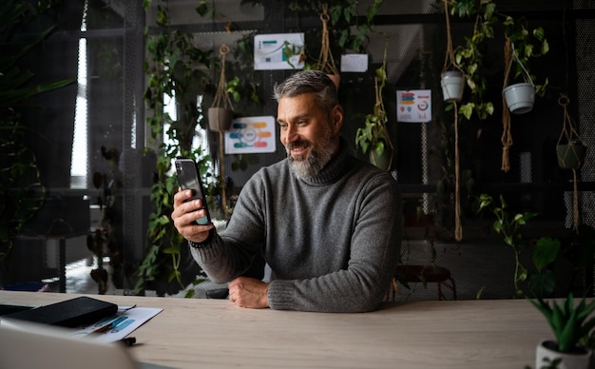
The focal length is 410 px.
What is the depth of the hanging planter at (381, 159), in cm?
257.6
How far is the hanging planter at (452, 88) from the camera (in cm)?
245.5
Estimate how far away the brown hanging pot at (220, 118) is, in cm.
263.5
